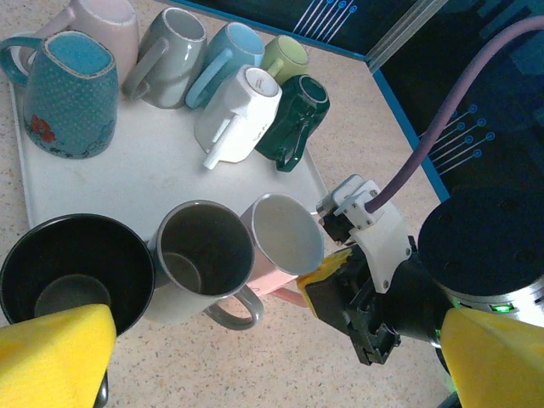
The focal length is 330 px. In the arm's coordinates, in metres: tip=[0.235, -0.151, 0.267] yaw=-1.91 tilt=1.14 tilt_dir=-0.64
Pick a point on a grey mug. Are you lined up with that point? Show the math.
Grey mug: pixel (204, 255)
Where the gripper would land if lowered vertically: (113, 385)
Gap right in the image ~ 0.050 m
Gap up in the image ~ 0.115 m
Image right, in the arm's axes = (cos(yaw), sin(yaw)) = (cos(-1.91), sin(-1.91)) = (-0.333, -0.943)
Image up, in the arm's axes = (-sin(yaw), cos(yaw)) = (0.943, -0.333)
Move = gap right * image right + gap up * image up = 0.050 * (-0.333, -0.943) + 0.115 * (0.943, -0.333) = (0.092, -0.085) m
New position = tip + move = (0.235, -0.151) + (0.092, -0.085) = (0.327, -0.236) m
Length of the move = sqrt(0.092**2 + (-0.085)**2) = 0.125 m
Lined up (within 0.02 m)? 0.125 >= 0.02, so no
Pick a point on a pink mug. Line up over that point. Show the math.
Pink mug: pixel (280, 242)
Where the gripper would land if lowered vertically: (113, 385)
Gap right in the image ~ 0.113 m
Gap up in the image ~ 0.129 m
Image right, in the arm's axes = (cos(yaw), sin(yaw)) = (cos(-1.91), sin(-1.91)) = (-0.333, -0.943)
Image up, in the arm's axes = (-sin(yaw), cos(yaw)) = (0.943, -0.333)
Move = gap right * image right + gap up * image up = 0.113 * (-0.333, -0.943) + 0.129 * (0.943, -0.333) = (0.084, -0.150) m
New position = tip + move = (0.235, -0.151) + (0.084, -0.150) = (0.319, -0.301) m
Length of the move = sqrt(0.084**2 + (-0.150)**2) = 0.172 m
Lined up to begin with (within 0.02 m)? 0.172 >= 0.02, so no
